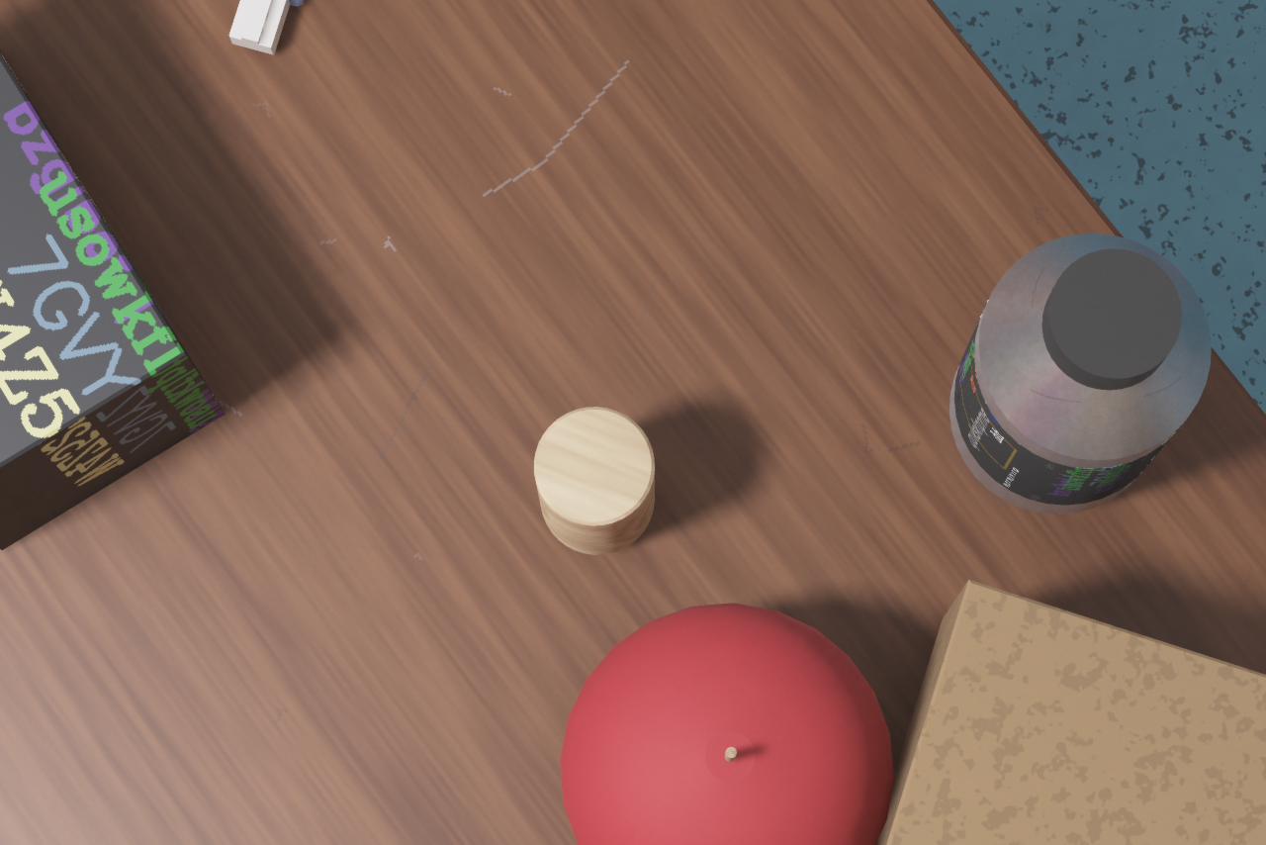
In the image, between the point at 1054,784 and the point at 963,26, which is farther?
the point at 963,26

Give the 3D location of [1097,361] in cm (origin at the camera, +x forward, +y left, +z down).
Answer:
(73.1, -10.4, -1.4)

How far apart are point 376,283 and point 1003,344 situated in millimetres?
179

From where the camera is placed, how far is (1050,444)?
76.1 cm

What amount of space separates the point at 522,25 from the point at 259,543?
0.506 feet

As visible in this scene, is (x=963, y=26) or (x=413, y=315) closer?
(x=413, y=315)

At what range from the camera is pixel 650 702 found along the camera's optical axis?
29.93 inches

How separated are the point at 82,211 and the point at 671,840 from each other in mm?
205

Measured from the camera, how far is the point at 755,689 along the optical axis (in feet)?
2.486

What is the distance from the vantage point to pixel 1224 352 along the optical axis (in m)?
1.685

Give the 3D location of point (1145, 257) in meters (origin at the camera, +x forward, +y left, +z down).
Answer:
(0.736, -0.116, -0.037)

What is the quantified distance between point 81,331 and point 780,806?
7.85 inches

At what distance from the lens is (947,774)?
2.471ft

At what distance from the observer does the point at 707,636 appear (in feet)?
2.522

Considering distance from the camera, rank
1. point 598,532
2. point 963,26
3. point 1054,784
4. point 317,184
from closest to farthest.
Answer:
point 1054,784, point 598,532, point 317,184, point 963,26

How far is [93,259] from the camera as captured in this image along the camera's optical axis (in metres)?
0.776

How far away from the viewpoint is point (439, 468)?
0.841 meters
